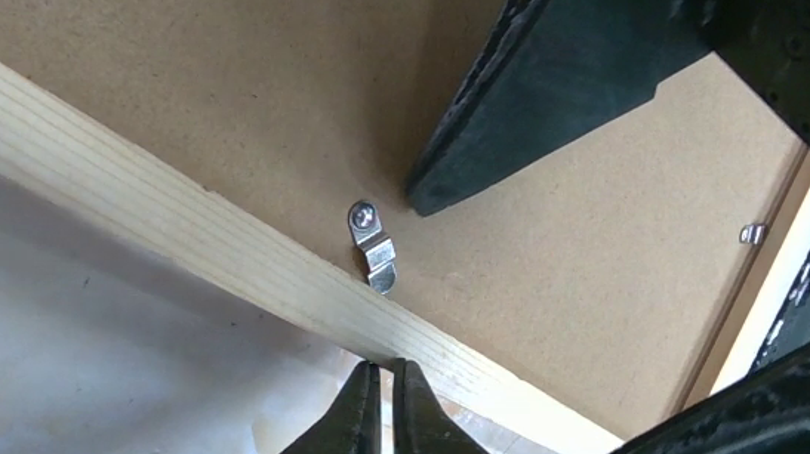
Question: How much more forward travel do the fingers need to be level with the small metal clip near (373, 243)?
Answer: 0.9in

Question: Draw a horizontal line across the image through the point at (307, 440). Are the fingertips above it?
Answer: Yep

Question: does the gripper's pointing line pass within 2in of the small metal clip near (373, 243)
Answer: Yep

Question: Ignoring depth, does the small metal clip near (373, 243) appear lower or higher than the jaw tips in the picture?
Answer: Higher

